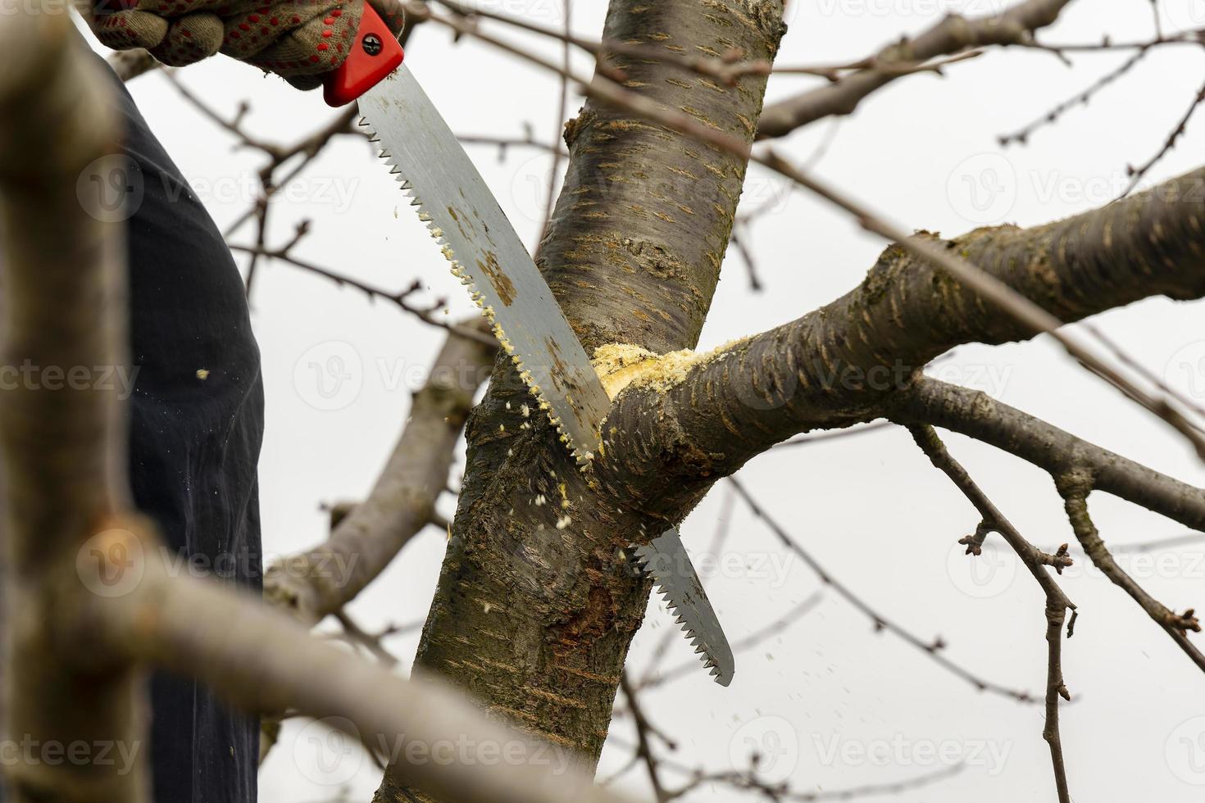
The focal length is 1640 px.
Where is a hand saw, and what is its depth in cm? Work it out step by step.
Pixel: (502, 288)
Opposite edges: (358, 33), (729, 678)
Size in the image = sqrt((729 - 358)^2 + (678 - 33)^2) = 744 px
Physical size: about 33.0 cm
Depth = focal length * physical size / size in the image = 1640 * 33.0 / 744 = 72.7 cm
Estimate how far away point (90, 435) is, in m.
0.362
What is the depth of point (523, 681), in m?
0.682
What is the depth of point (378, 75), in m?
0.736
